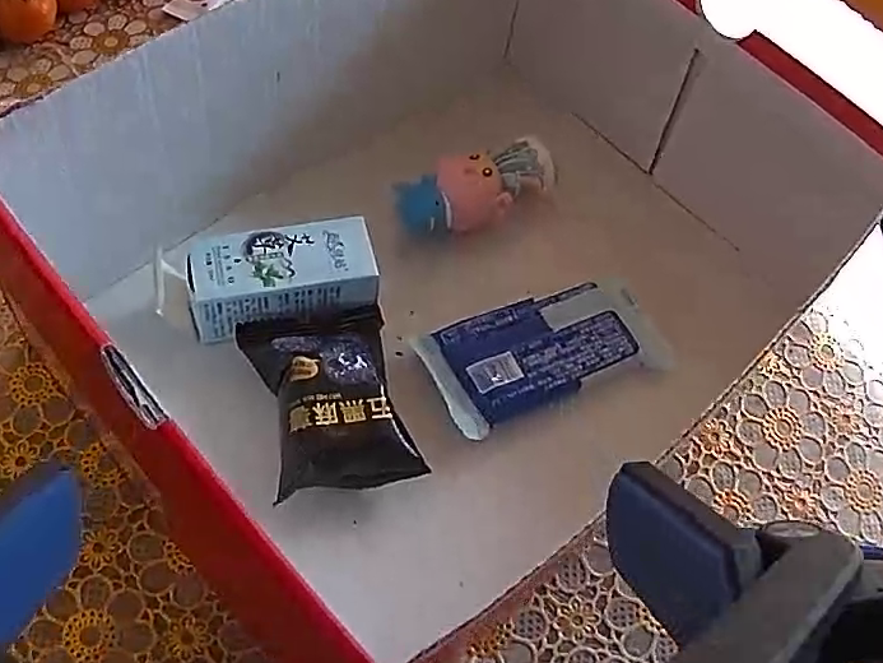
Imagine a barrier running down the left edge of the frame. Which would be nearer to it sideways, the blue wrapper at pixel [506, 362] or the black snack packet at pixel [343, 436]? The black snack packet.
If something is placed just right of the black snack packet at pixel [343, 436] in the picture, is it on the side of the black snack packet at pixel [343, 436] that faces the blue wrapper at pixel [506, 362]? Yes.
